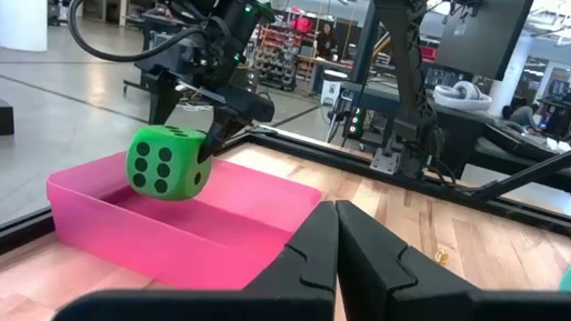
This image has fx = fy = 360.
### Toward which side of the photo does the green die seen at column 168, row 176 have to be moved to sit in line with the gripper?
right

### Does the pink bin seen at column 200, row 242 need to move down or up in the image so that it reaches the green die?
up

### Are the gripper's fingertips right or left of the pink bin seen at column 200, row 242 from this viewpoint?
right

